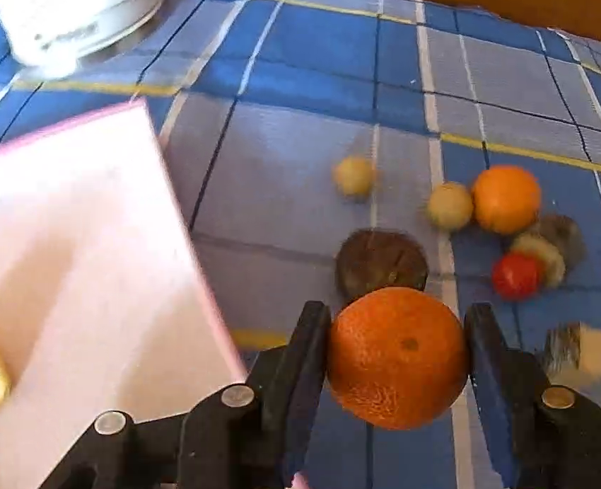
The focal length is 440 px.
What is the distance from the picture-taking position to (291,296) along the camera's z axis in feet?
0.676

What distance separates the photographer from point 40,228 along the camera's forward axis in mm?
214

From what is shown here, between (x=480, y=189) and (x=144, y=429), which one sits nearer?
(x=144, y=429)

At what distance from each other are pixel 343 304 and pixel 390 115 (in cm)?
14.5

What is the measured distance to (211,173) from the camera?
243 millimetres

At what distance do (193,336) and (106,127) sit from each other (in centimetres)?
12.9

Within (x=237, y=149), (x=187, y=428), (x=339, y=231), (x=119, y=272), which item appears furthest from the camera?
(x=237, y=149)

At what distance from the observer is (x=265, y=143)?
258 mm

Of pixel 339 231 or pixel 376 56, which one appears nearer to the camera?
pixel 339 231

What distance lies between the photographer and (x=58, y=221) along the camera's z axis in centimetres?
21.8

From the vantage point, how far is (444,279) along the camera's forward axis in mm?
217

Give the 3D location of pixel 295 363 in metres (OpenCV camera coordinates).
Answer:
(-0.002, 0.025, 0.089)

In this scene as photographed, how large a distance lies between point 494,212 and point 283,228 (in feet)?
0.370

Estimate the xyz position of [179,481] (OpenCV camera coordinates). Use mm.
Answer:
(-21, 37, 59)

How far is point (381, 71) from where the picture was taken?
311 mm

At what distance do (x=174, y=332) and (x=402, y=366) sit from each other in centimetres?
12.5

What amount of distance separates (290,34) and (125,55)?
0.138 metres

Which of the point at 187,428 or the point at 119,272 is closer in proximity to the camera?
the point at 187,428

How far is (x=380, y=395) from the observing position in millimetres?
96

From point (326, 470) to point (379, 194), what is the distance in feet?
0.498

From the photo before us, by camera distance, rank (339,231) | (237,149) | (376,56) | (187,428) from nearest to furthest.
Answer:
1. (187,428)
2. (339,231)
3. (237,149)
4. (376,56)

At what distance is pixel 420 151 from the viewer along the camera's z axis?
267mm

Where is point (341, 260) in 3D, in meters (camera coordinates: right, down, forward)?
(0.019, 0.007, 0.200)
